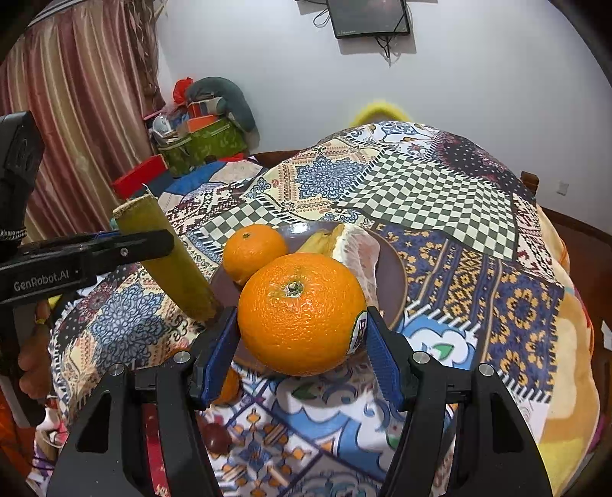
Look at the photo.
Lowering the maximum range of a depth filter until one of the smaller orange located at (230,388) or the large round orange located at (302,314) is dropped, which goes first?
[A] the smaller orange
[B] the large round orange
[A] the smaller orange
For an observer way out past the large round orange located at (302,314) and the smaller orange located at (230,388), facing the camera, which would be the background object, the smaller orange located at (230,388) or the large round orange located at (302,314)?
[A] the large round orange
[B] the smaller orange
[A] the large round orange
